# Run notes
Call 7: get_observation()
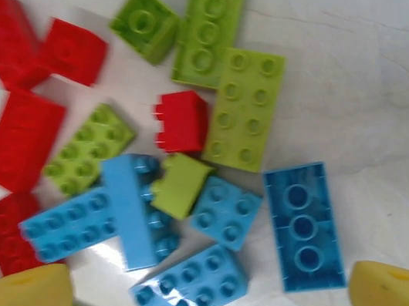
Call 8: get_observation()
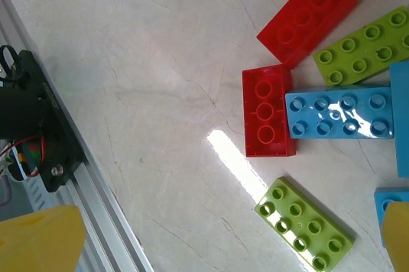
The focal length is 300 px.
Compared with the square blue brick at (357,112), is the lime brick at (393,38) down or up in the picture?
up
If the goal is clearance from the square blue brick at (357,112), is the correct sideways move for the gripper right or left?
left
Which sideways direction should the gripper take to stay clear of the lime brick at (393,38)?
left
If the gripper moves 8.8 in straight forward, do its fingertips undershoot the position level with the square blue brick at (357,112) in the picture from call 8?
no
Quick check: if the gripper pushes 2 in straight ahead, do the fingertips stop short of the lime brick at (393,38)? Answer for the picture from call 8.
yes
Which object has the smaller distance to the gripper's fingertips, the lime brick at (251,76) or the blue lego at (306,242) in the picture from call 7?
the blue lego
